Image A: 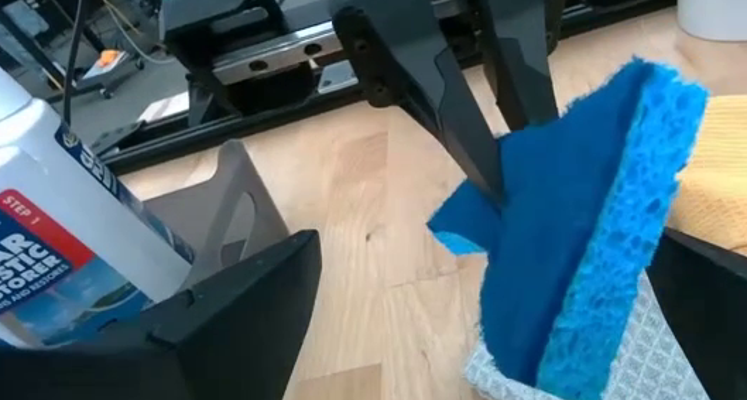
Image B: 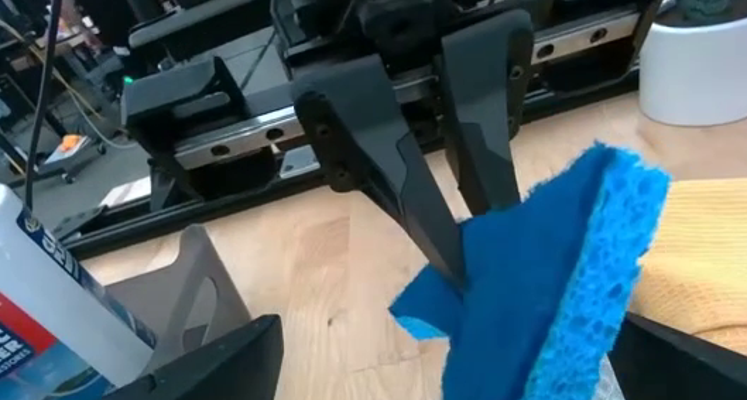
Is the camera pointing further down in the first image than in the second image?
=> yes
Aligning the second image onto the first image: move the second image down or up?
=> up
